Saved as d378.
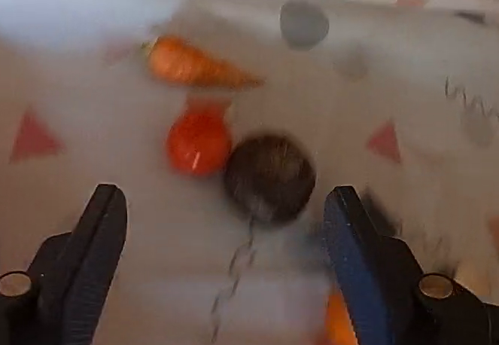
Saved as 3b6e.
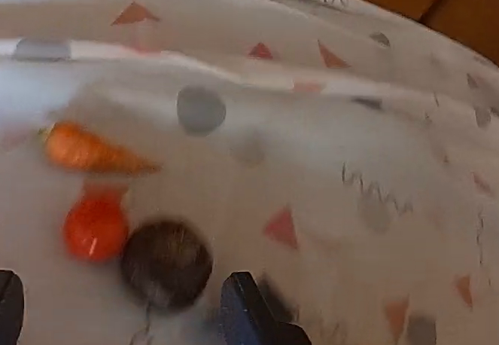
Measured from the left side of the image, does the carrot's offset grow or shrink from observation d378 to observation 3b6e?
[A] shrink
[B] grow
[A] shrink
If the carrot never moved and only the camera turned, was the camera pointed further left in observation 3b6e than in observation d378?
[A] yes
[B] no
[B] no
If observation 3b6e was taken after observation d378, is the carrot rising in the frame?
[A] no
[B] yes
[A] no
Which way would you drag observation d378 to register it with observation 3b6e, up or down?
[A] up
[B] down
[B] down
